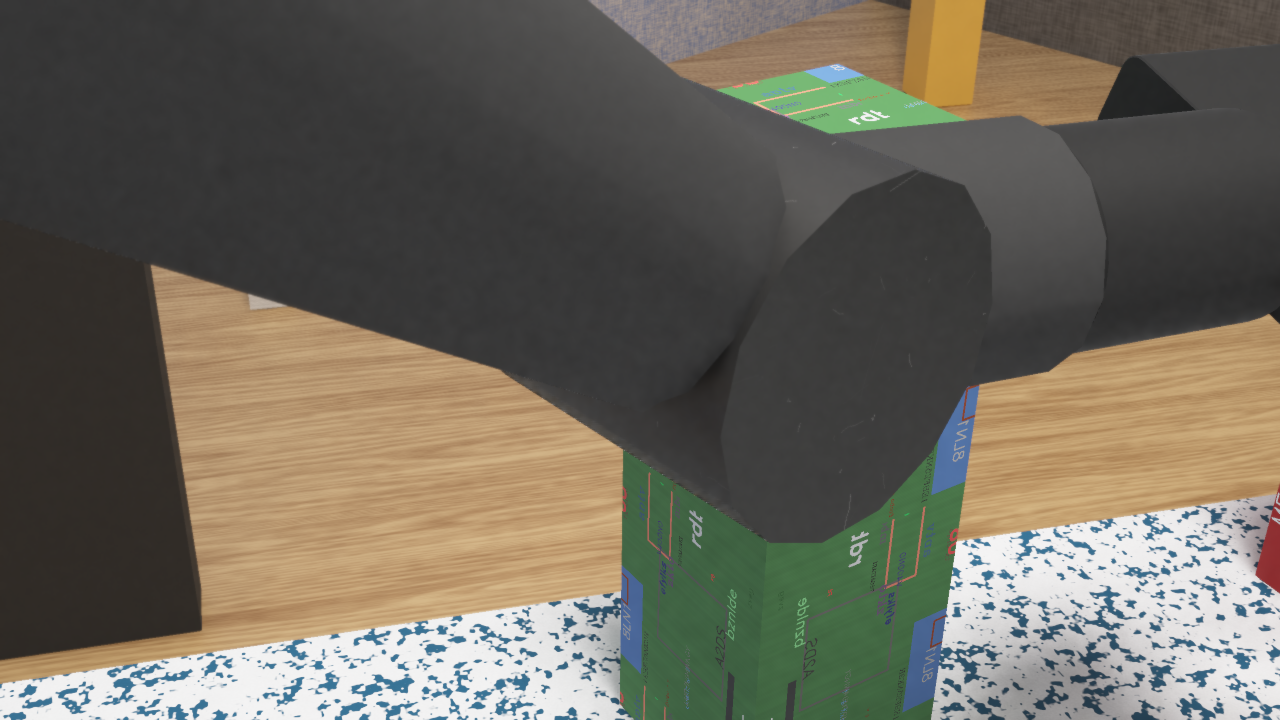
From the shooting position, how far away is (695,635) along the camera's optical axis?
43.8 cm

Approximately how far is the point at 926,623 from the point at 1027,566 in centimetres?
12.8

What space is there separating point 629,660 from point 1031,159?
24.3cm

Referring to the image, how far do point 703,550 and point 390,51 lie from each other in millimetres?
293

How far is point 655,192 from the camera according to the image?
197 millimetres

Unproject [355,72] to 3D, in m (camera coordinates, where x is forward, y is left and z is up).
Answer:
(0.140, 0.026, 0.026)

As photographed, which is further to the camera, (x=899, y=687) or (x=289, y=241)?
(x=899, y=687)

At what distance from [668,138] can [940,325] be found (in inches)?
3.53

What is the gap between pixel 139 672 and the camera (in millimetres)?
505

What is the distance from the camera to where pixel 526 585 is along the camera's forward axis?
1961 mm

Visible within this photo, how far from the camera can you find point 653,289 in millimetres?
207

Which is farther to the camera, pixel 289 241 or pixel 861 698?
pixel 861 698

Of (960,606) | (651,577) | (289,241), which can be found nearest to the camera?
(289,241)

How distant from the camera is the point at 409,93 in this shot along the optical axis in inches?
5.81

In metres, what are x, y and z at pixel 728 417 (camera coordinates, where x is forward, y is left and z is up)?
(0.240, -0.014, -0.009)

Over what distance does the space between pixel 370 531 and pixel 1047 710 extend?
1.64 m

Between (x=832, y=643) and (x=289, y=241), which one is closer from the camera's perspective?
(x=289, y=241)

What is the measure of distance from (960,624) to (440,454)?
1737 mm

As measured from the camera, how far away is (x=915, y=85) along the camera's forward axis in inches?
138.82

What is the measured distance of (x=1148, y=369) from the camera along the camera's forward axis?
8.112ft

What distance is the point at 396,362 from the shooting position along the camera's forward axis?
245.3 centimetres

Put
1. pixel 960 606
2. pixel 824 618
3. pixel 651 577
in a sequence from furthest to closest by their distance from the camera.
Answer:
pixel 960 606 > pixel 651 577 > pixel 824 618

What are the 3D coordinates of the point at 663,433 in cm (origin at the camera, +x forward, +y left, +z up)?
(25.5, -0.4, -1.2)
